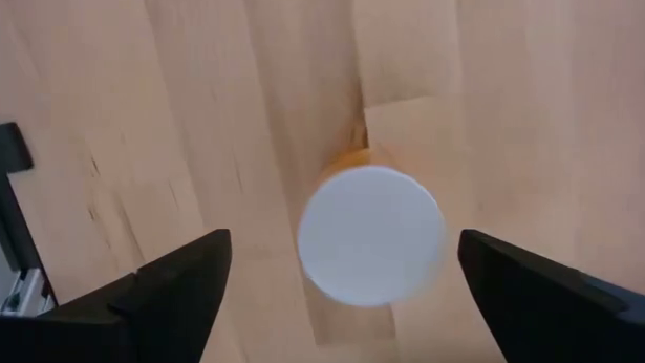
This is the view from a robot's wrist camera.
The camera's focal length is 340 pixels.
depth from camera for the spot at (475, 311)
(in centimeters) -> 17.4
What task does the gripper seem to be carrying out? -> It seems to be lining up to grasp the round, white-topped object between its jaws.
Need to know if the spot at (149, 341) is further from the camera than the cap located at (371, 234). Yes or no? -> No
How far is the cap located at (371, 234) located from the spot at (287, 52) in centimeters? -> 9.5
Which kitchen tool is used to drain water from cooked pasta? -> A colander
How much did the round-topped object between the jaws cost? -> Can't tell from the photo.
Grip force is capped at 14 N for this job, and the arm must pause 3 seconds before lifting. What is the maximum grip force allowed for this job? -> The maximum grip force allowed is 14 N.
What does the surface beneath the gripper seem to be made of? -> It seems to be made of light-coloured wood.
